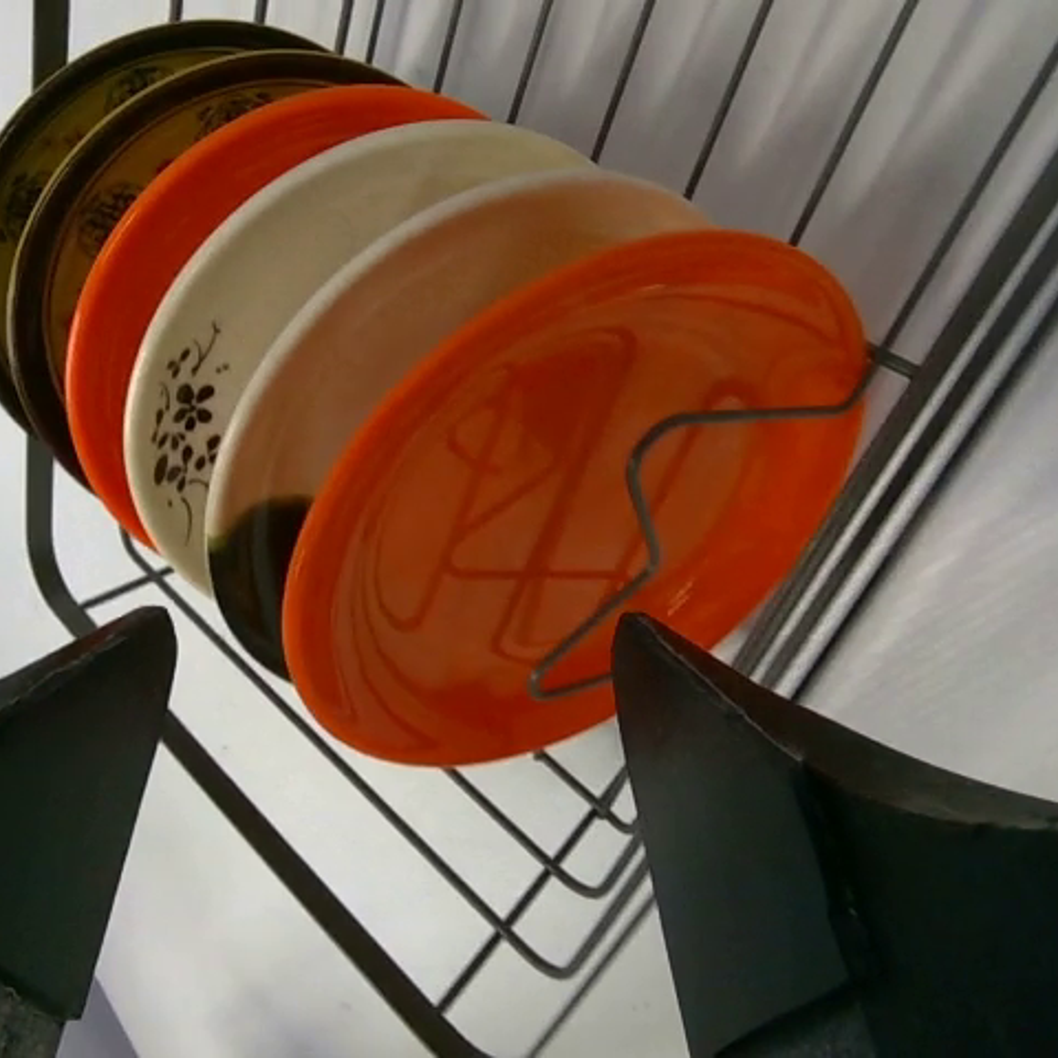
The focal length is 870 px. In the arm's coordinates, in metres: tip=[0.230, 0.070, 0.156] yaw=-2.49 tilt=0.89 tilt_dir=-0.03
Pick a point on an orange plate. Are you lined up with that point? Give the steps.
Orange plate: pixel (470, 527)
Where the gripper would land, going straight down: (598, 535)
Gap right in the image ≈ -0.012 m
Gap up in the image ≈ 0.007 m
Image right, in the arm's axes = (cos(yaw), sin(yaw)) = (cos(-2.49), sin(-2.49)) = (-0.795, -0.606)
Image up, in the arm's axes = (-sin(yaw), cos(yaw)) = (0.606, -0.795)
Move = gap right × image right + gap up × image up = -0.012 × (-0.795, -0.606) + 0.007 × (0.606, -0.795) = (0.014, 0.002) m
Target = tip + move = (0.230, 0.070) + (0.014, 0.002) = (0.244, 0.072) m
Length of the move = √(0.014² + 0.002²) = 0.014 m
Lined up (within 0.02 m)? 0.014 < 0.02, so yes
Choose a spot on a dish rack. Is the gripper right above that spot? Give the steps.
Dish rack: pixel (964, 307)
Where the gripper would land, going straight down: (598, 535)
Gap right in the image ≈ 0.045 m
Gap up in the image ≈ 0.047 m
Image right, in the arm's axes = (cos(yaw), sin(yaw)) = (cos(-2.49), sin(-2.49)) = (-0.795, -0.606)
Image up, in the arm's axes = (-sin(yaw), cos(yaw)) = (0.606, -0.795)
Move = gap right × image right + gap up × image up = 0.045 × (-0.795, -0.606) + 0.047 × (0.606, -0.795) = (-0.007, -0.065) m
Target = tip + move = (0.230, 0.070) + (-0.007, -0.065) = (0.223, 0.005) m
Length of the move = √((-0.007)² + (-0.065)²) = 0.065 m
Lined up (within 0.02 m)? 0.065 ≥ 0.02, so no
